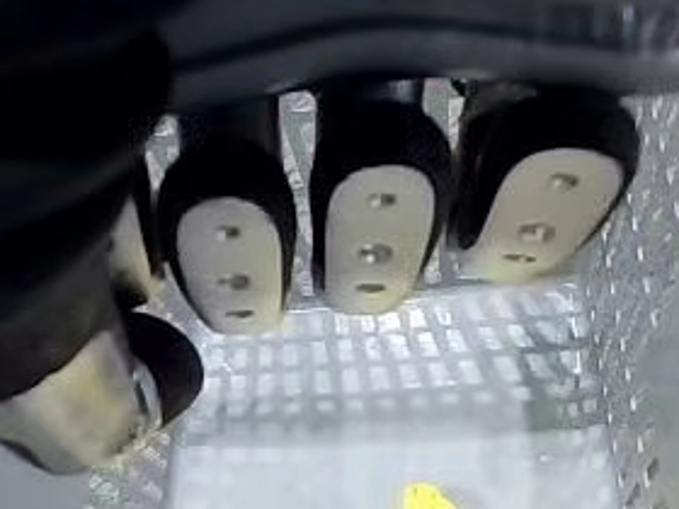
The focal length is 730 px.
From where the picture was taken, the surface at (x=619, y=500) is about 31 centimetres away.
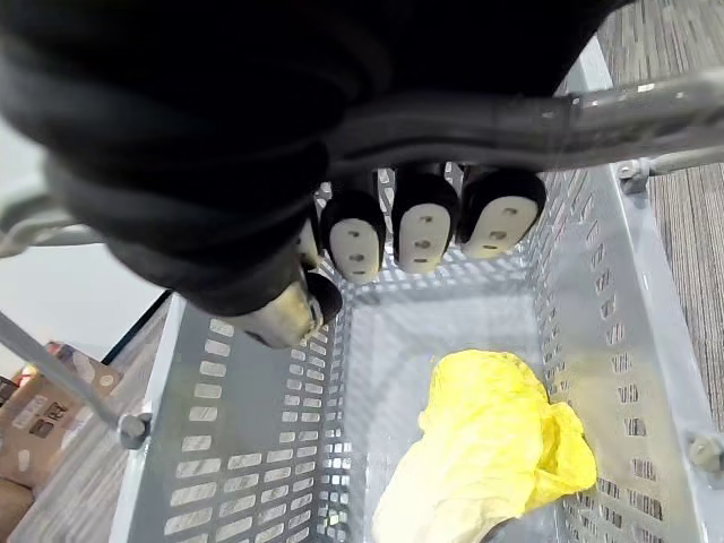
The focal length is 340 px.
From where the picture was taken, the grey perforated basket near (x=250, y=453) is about 24 centimetres away.
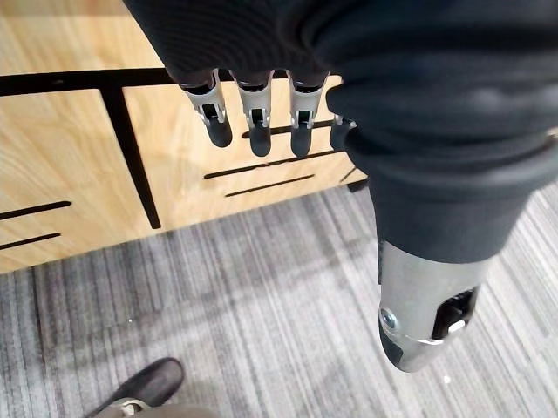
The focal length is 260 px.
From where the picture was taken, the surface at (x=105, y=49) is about 14 centimetres away.
